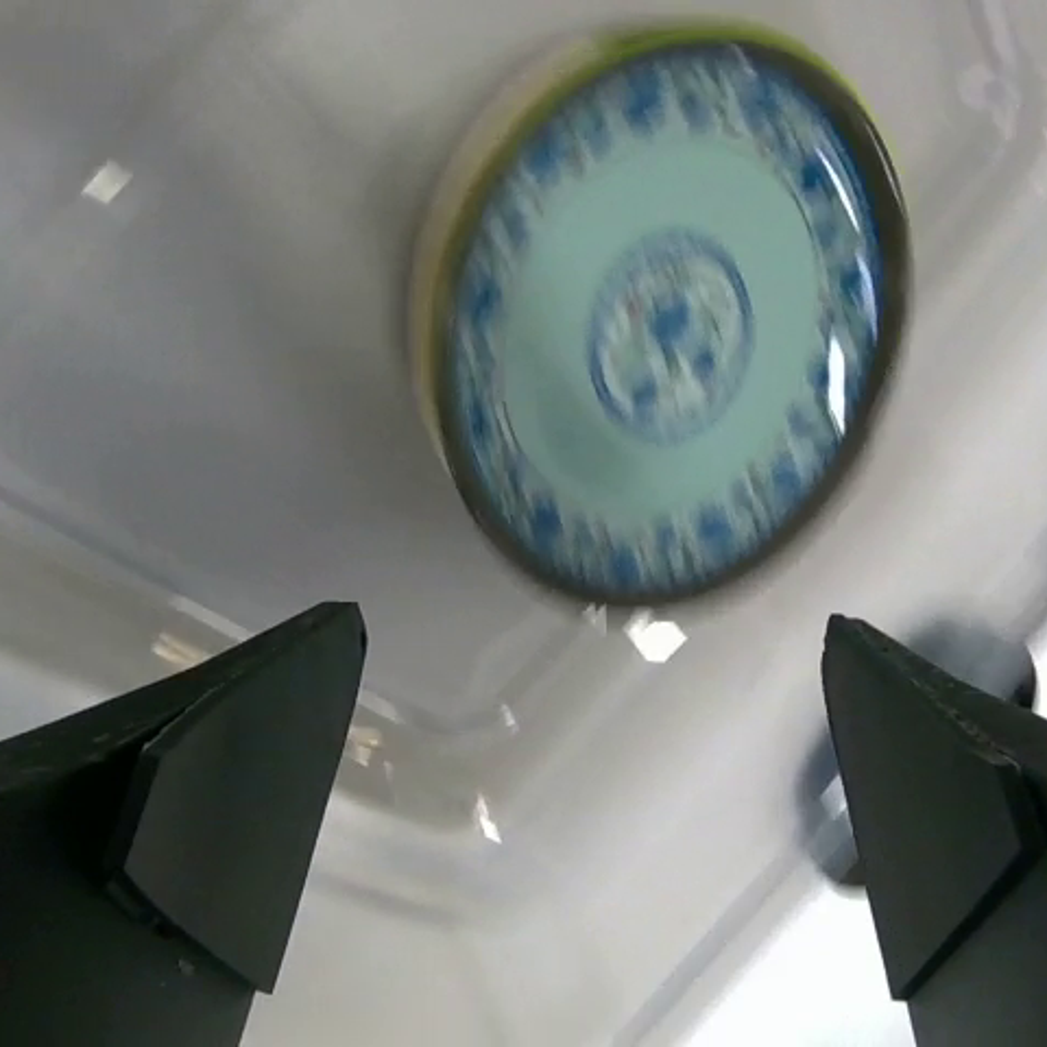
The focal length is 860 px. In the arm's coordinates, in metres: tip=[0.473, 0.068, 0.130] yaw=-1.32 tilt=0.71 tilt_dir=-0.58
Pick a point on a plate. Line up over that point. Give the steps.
Plate: at (672, 284)
Where the gripper would land: (389, 452)
Gap right in the picture ≈ 0.068 m
Gap up in the picture ≈ 0.044 m
Picture right, in the arm's axes = (cos(yaw), sin(yaw)) = (cos(-1.32), sin(-1.32)) = (0.248, -0.969)
Picture up, in the arm's axes = (-sin(yaw), cos(yaw)) = (0.969, 0.248)
Move = gap right × picture right + gap up × picture up = 0.068 × (0.248, -0.969) + 0.044 × (0.969, 0.248) = (0.059, -0.055) m
Goal = tip + move = (0.473, 0.068) + (0.059, -0.055) = (0.532, 0.013) m
Length of the move = √(0.059² + (-0.055)²) = 0.081 m
Already lined up (within 0.02 m)? 0.081 ≥ 0.02, so no
